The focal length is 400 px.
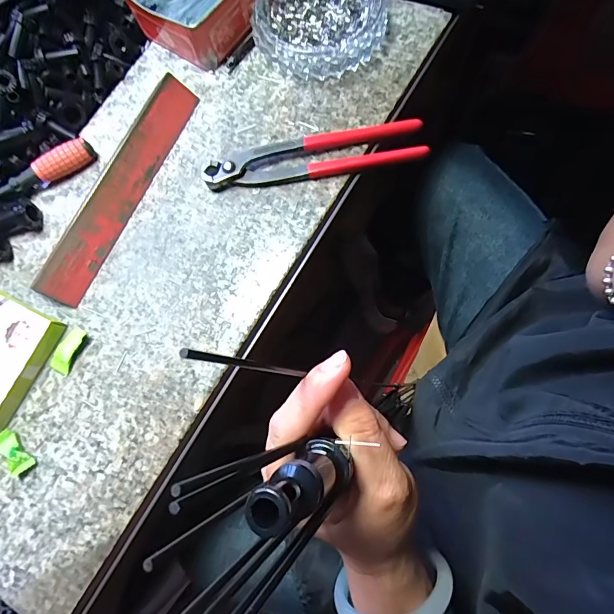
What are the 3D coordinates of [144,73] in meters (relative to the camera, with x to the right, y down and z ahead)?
(-0.168, -0.241, 0.414)

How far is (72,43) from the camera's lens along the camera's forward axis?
39.0cm

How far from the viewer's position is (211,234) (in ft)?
1.179

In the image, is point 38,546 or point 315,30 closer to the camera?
point 38,546

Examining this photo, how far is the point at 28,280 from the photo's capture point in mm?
367

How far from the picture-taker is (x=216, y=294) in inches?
13.60

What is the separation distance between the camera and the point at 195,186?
1.226 ft

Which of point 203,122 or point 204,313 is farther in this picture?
point 203,122

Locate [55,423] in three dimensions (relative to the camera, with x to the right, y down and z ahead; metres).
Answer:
(-0.208, 0.097, 0.332)

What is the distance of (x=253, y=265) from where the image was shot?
34.8 centimetres

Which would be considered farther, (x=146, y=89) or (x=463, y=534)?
(x=146, y=89)

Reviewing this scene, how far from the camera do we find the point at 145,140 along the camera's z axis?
0.369m

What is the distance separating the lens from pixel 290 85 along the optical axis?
15.33 inches

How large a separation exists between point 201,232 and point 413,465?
274 mm

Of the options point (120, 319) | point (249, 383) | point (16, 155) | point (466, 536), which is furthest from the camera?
point (249, 383)

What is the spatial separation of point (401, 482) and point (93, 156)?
393 mm

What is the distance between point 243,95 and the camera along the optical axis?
1.287 feet

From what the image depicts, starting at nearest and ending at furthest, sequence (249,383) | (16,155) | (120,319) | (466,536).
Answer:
(466,536), (120,319), (16,155), (249,383)

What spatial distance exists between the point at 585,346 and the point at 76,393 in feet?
1.244

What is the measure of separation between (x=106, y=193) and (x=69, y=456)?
22.5cm

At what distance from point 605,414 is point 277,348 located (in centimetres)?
78.7

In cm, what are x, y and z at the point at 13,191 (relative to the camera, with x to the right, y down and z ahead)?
(-27.3, -10.8, 37.2)

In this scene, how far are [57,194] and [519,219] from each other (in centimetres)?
50.4
